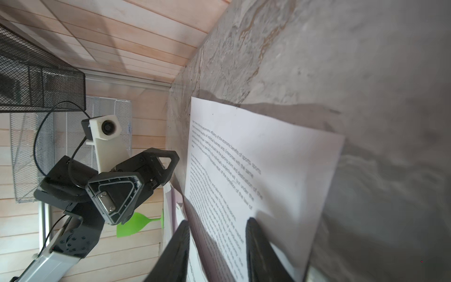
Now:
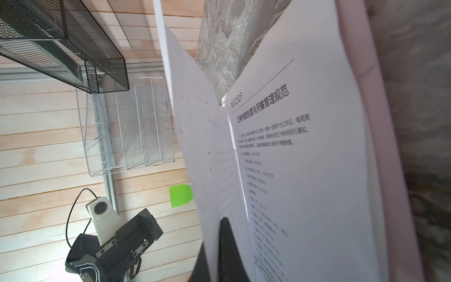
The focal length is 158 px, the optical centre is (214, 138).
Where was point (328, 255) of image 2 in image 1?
out of view
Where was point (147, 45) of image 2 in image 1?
[116, 64]
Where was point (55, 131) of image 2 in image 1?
out of view
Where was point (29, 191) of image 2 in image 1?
out of view
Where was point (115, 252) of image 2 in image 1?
out of view
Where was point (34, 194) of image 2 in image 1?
out of view
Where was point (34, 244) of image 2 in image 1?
out of view
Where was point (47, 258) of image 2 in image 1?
out of view
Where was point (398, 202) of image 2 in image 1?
out of view
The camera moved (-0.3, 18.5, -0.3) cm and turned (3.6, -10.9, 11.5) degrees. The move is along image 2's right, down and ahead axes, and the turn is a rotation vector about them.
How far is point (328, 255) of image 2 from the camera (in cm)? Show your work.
Match in image 1: out of view, so can't triangulate
Depth by eye ~ 10.1 cm
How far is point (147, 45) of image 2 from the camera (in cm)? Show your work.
Match in image 1: (116, 64)
Lens distortion: small, but non-square pixels can throw off triangulation
Depth by eye ~ 57.3 cm
